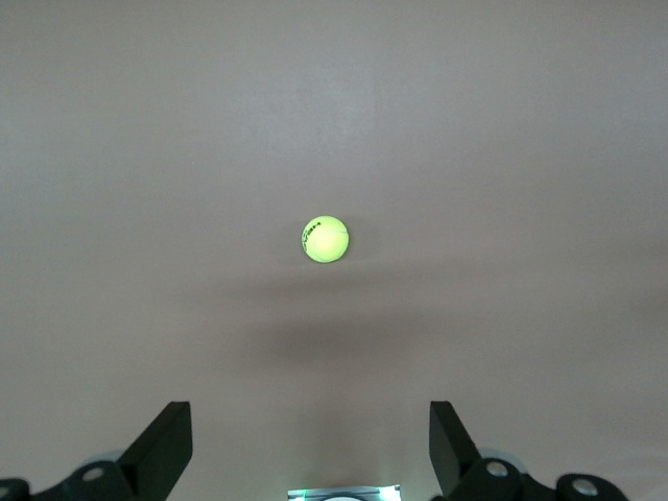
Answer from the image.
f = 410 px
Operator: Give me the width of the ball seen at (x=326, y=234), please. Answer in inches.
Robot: It's about 2.5 in across.
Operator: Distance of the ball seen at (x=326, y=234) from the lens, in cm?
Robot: Somewhere near 54.9 cm.
